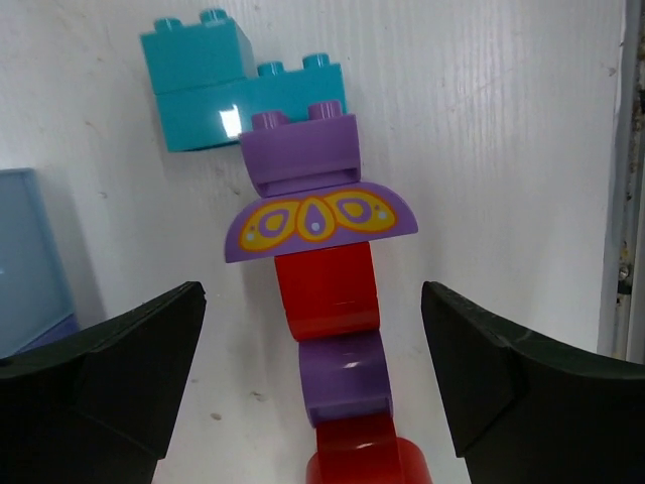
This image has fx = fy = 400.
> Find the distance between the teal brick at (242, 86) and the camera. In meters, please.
The depth is 0.131 m.
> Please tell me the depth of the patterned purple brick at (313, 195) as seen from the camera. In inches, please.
That's 4.8 in.
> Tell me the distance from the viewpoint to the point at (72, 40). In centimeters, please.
Close to 17.0 cm.
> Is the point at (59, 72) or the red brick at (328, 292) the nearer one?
the red brick at (328, 292)
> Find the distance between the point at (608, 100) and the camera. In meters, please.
Its depth is about 0.177 m.
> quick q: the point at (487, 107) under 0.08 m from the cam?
no
